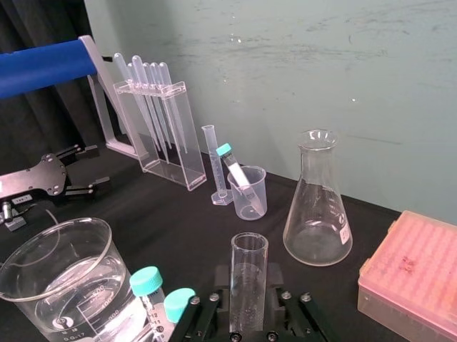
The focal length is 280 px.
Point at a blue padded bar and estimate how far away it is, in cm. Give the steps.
Pixel: (36, 68)
Opposite edges: (39, 47), (48, 85)
Apparent span = √((48 − 39)² + (85 − 47)²) = 39 px
True span ≈ 7.0 cm
Distance from the camera = focal length × true span ÷ apparent span = 280 × 7.0 ÷ 39 = 50.3 cm
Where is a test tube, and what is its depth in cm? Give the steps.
Pixel: (224, 151)
Opposite edges: (221, 145), (259, 215)
Apparent span = √((259 − 221)² + (215 − 145)²) = 80 px
True span ≈ 12.0 cm
Distance from the camera = focal length × true span ÷ apparent span = 280 × 12.0 ÷ 80 = 42.0 cm
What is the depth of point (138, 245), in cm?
42.4
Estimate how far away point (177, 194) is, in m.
0.53
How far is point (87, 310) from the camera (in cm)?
23.6
